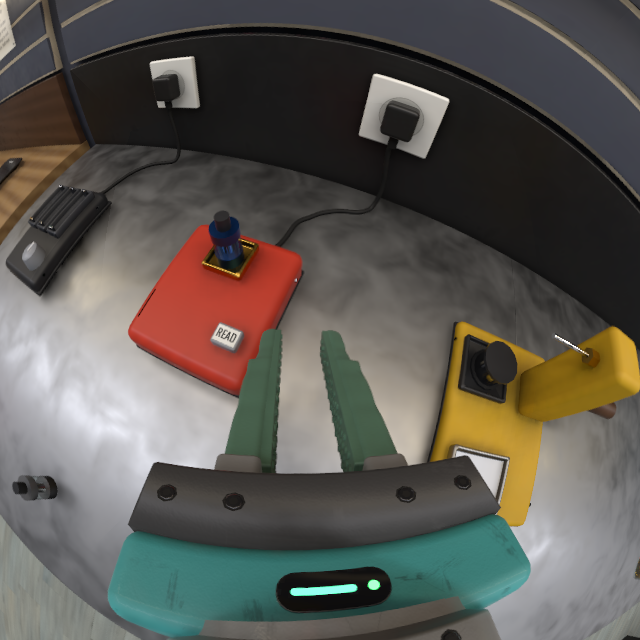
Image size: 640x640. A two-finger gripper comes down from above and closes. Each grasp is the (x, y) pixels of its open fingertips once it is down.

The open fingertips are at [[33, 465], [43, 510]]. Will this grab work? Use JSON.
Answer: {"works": true}

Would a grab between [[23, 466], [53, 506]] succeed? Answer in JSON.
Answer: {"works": true}

